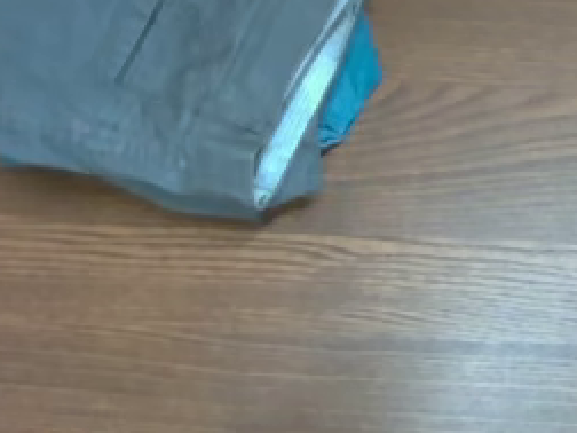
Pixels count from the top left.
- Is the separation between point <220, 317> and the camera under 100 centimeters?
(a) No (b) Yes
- (b) Yes
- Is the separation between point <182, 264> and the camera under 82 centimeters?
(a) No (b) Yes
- (b) Yes
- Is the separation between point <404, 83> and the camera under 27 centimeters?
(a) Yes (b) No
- (b) No
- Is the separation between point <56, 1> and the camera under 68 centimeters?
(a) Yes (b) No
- (a) Yes
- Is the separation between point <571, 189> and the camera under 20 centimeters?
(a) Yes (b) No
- (b) No
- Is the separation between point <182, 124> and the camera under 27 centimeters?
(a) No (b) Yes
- (a) No
